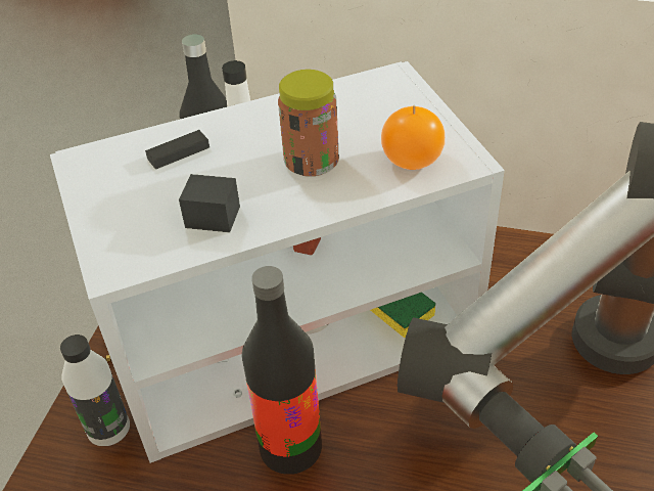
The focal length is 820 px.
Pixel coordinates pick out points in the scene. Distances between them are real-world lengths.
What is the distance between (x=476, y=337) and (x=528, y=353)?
0.776ft

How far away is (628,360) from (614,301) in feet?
0.277

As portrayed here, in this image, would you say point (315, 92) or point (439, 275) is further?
point (439, 275)

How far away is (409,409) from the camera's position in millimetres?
1029

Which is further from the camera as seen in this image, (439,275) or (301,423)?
(439,275)

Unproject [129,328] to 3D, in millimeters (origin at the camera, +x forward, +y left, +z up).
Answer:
(941, 225, -95)

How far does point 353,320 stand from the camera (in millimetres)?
1118

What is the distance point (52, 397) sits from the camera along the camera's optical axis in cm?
207.4

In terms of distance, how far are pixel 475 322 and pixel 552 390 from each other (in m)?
0.229

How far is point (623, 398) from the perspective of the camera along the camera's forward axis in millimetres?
1026

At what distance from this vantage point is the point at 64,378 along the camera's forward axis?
936mm

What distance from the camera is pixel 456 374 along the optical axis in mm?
880

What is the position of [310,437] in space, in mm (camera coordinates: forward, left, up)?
(938, 19, -219)

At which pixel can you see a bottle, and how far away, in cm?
(281, 381), 84.3 cm

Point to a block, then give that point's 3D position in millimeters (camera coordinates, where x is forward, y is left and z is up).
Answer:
(209,203), at (817, 116, 42)

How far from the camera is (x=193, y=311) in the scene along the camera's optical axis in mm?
956

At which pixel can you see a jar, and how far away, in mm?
[309,122], 840 mm

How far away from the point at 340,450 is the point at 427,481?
0.110 m

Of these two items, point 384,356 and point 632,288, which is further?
point 384,356

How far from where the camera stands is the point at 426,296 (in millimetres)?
1110
